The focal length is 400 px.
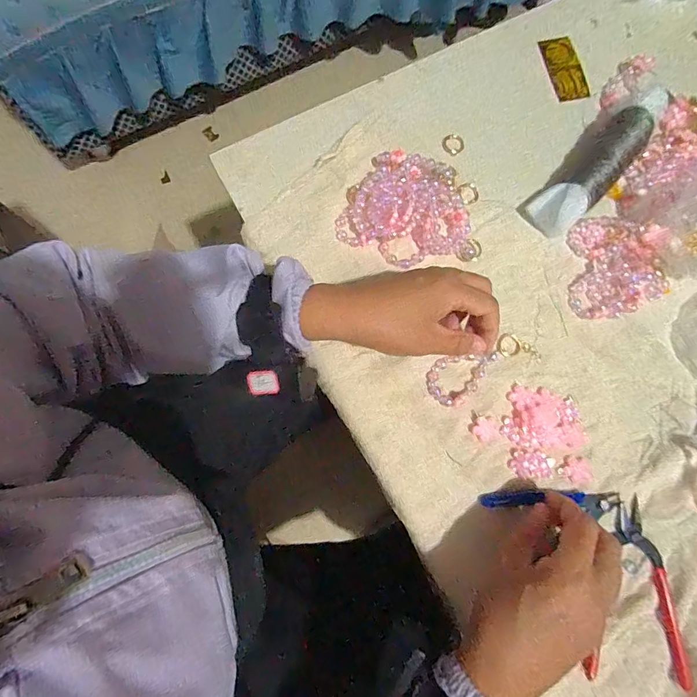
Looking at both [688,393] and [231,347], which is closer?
[231,347]

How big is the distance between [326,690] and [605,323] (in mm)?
421

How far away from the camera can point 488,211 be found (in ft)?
1.377

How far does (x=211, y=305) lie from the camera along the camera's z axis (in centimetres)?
30.2

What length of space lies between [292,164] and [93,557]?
38.0cm

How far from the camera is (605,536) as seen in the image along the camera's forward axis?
29.9 centimetres

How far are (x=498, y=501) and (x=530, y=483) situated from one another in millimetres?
36

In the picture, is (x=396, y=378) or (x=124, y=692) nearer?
(x=124, y=692)

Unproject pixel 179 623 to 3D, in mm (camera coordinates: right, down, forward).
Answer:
(-74, 120, 176)

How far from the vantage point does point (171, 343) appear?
1.021 ft

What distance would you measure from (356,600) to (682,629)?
28.3 cm

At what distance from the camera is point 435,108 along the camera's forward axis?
0.439 m

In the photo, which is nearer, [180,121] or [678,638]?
[678,638]

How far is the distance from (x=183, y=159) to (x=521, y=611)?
117.6 cm

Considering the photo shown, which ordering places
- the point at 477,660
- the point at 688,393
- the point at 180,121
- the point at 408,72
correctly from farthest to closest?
the point at 180,121 → the point at 408,72 → the point at 688,393 → the point at 477,660

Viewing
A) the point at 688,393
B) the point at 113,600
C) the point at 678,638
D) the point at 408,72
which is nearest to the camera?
the point at 113,600

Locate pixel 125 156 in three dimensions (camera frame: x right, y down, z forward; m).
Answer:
(-0.567, -0.491, 1.027)

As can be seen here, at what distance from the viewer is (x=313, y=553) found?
45.6 centimetres

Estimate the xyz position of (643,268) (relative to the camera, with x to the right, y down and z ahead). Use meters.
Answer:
(0.286, -0.077, 0.390)

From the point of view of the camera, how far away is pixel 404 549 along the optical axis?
439mm

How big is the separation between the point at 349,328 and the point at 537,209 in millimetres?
247

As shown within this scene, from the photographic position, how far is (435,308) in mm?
305

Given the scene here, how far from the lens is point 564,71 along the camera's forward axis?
45.6cm
